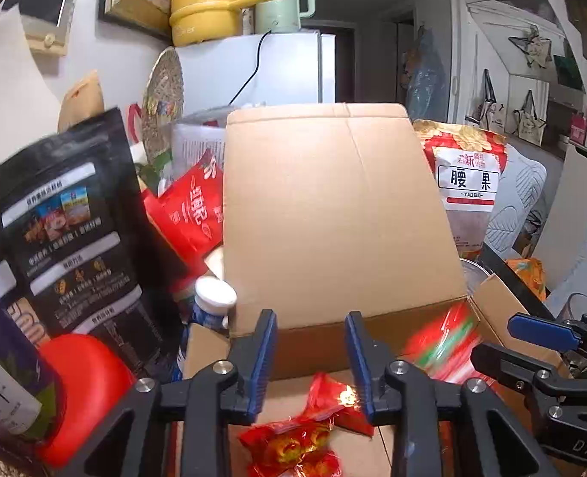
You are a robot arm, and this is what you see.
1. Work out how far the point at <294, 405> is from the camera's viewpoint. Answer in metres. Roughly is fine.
about 0.22 m
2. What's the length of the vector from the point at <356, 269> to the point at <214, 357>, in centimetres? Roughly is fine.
about 14 cm
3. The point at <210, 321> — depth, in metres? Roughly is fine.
about 0.19 m
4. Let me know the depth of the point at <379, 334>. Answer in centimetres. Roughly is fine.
about 23 cm
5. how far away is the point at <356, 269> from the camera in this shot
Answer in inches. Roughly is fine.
about 9 in
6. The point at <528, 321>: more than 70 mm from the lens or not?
yes
